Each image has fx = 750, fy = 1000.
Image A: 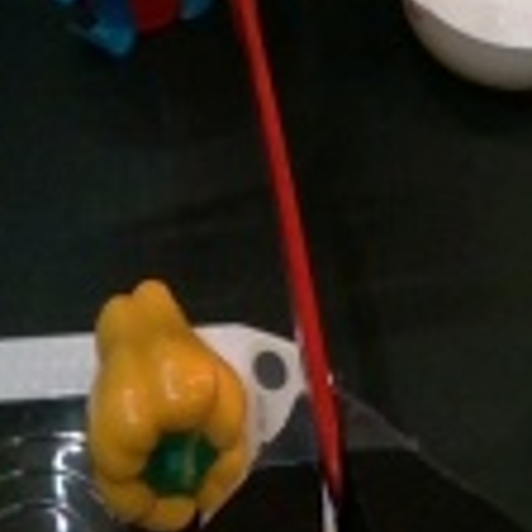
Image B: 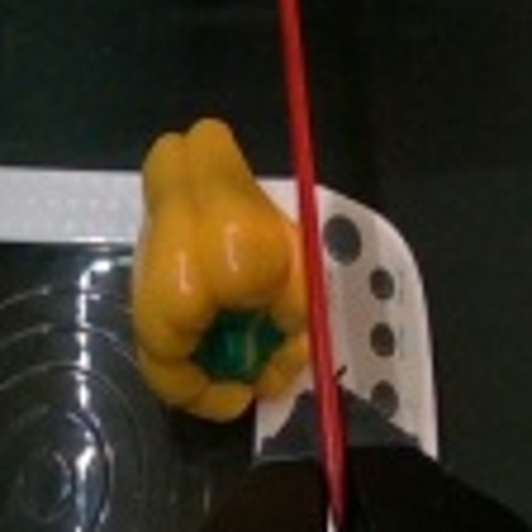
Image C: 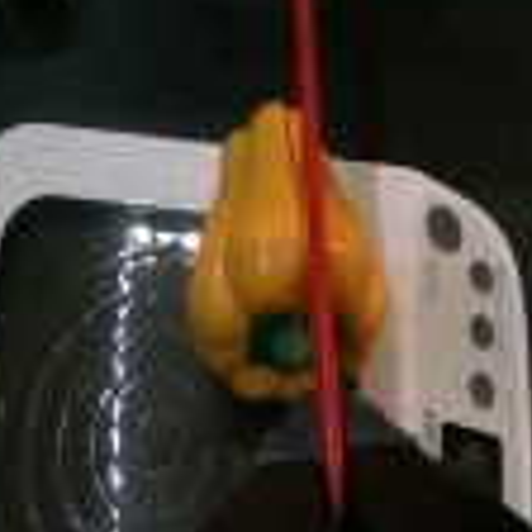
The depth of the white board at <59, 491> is 22.3 cm.
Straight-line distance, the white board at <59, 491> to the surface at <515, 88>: 20.9 cm.
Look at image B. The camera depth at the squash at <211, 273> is 19.3 cm.
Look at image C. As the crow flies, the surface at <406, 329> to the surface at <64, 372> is 10.7 cm.
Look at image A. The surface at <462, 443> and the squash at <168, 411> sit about 13.5 cm from each other.
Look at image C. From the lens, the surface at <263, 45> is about 31.3 cm away.
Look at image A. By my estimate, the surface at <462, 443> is 30.2 cm from the camera.
